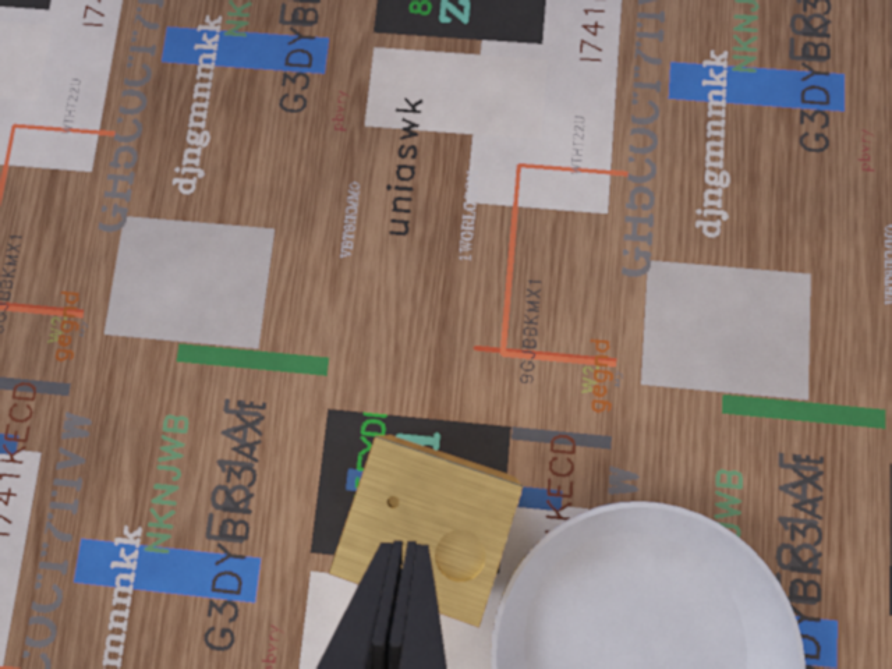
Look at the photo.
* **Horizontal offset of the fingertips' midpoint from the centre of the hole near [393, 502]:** 1.6 centimeters
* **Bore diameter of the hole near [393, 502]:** 0.5 centimeters
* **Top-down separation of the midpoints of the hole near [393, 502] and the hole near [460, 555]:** 3.5 centimeters
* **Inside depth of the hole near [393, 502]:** 0.7 centimeters
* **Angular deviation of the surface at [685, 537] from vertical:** 57 degrees
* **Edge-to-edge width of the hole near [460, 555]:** 2.1 centimeters
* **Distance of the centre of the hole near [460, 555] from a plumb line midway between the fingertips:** 2.1 centimeters
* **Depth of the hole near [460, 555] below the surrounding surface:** 0.6 centimeters
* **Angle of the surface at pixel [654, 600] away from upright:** 90 degrees
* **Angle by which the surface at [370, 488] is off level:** 0 degrees
